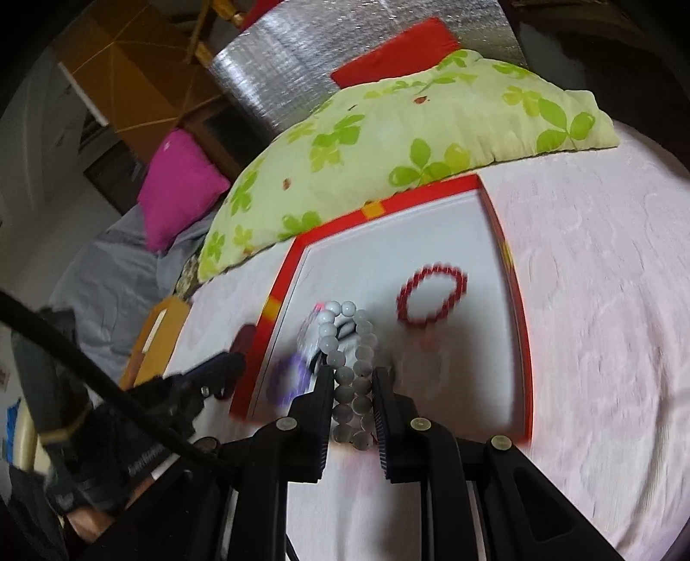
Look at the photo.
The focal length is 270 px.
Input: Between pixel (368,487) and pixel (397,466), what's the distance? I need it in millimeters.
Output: 129 millimeters.
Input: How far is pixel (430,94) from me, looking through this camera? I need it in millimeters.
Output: 268 millimeters.
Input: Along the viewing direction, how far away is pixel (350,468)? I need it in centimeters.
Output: 17.5 centimeters.
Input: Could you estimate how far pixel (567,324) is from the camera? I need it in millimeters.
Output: 148 millimeters.
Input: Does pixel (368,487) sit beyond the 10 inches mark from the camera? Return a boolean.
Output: False
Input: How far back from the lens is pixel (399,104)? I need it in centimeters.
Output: 29.9 centimeters.
